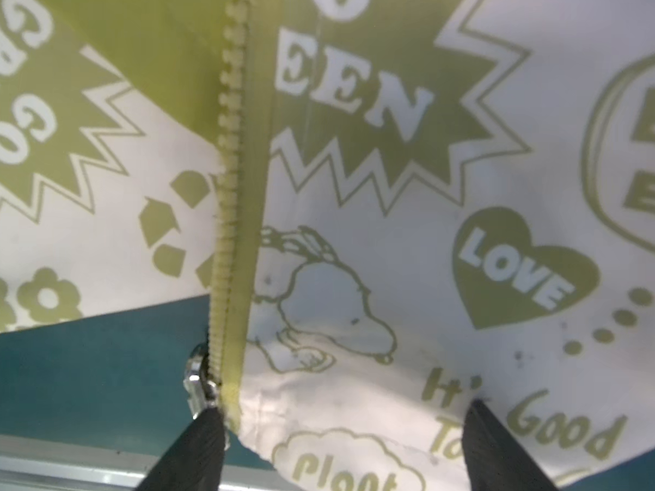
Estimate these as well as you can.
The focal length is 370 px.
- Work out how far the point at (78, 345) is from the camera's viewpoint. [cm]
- 12.7 centimeters
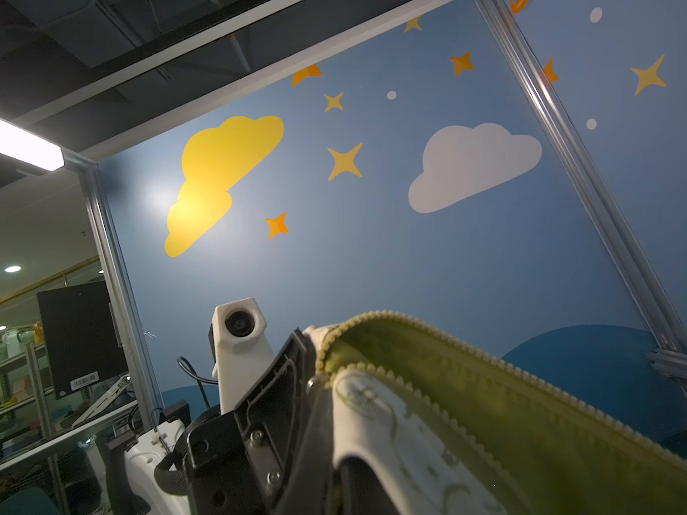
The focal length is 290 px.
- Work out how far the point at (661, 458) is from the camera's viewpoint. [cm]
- 10.6 centimeters
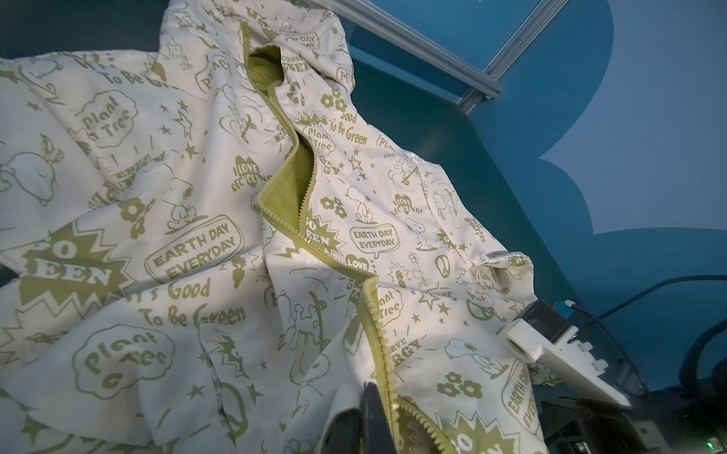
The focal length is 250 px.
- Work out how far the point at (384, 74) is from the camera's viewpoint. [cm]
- 57.0 centimeters
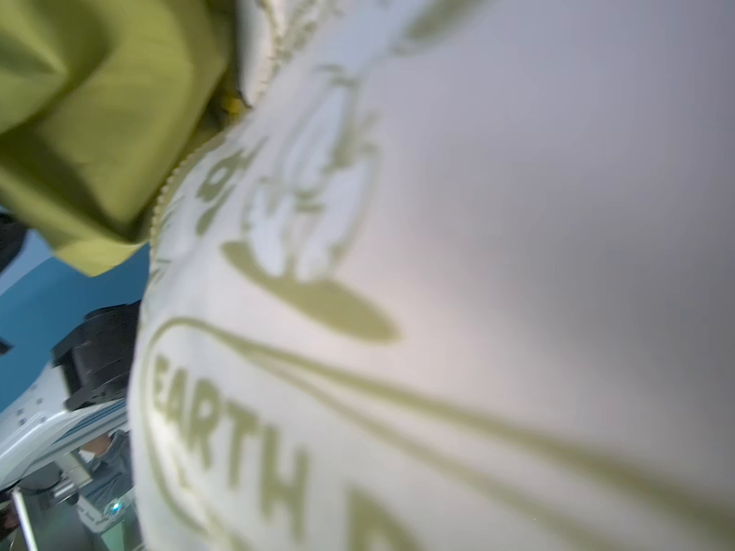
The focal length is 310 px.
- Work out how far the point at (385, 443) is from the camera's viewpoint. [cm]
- 6.0 centimeters
